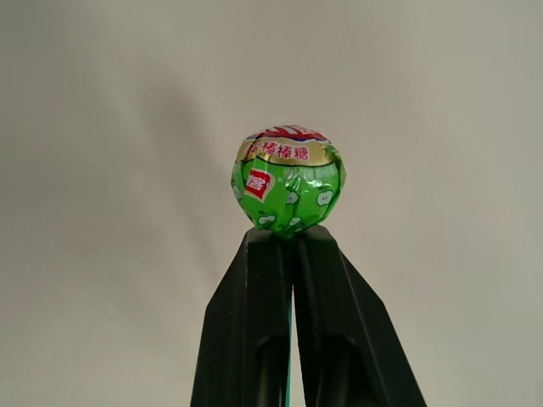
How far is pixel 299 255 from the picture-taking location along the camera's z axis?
76mm

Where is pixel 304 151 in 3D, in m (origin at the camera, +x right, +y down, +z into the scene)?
(0.009, -0.012, 0.079)

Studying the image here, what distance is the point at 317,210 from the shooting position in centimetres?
8.0

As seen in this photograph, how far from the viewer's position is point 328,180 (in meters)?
0.079

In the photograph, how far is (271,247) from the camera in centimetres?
7.8

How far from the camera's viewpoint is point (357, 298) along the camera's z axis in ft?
0.220

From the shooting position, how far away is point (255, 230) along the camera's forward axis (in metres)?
0.087

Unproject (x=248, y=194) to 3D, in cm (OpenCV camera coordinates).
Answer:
(-0.4, -0.2, 7.9)

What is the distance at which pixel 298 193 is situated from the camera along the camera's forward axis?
77 mm

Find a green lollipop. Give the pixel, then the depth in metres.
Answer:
[288,188], 0.076 metres

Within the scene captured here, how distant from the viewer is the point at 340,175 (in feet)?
0.272
